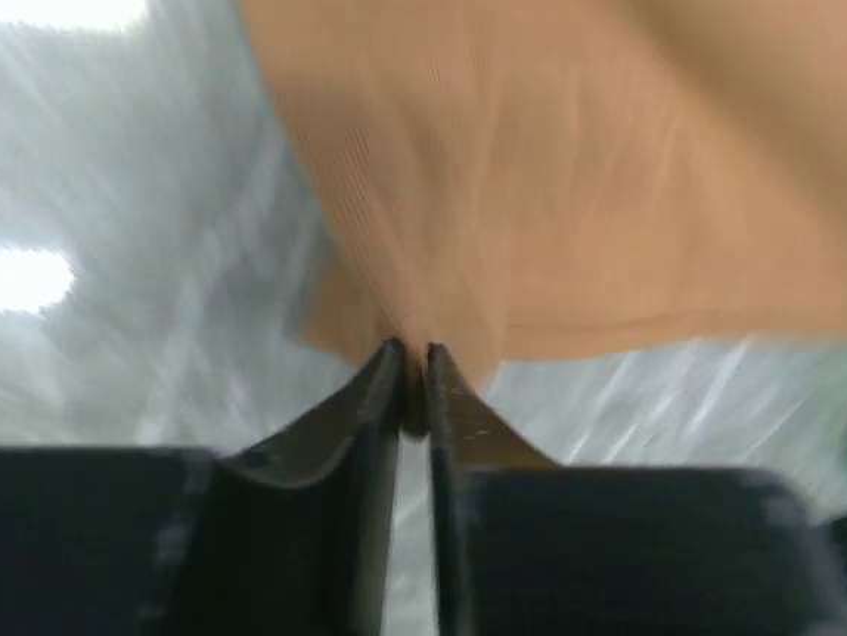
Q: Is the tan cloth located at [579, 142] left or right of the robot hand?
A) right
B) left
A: A
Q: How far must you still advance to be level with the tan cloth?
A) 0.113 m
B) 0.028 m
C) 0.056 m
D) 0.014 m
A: A
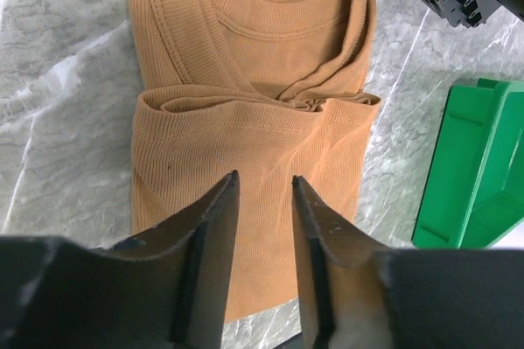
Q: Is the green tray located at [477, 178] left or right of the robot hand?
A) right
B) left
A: A
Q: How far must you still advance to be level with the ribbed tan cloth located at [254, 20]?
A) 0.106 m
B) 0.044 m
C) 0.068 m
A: A
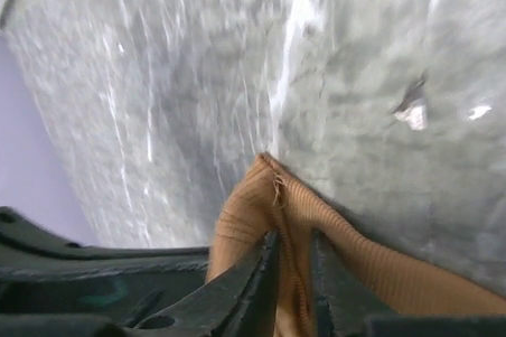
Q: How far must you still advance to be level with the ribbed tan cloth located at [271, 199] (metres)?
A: 0.014 m
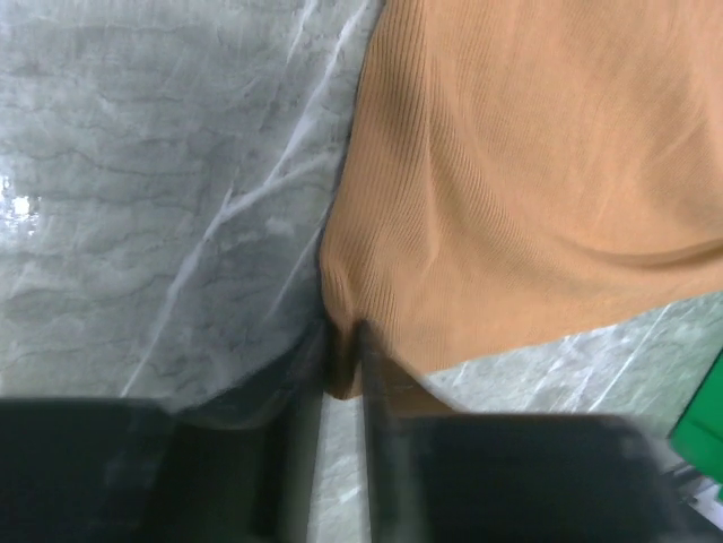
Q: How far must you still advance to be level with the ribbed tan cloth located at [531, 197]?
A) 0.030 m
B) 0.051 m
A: B
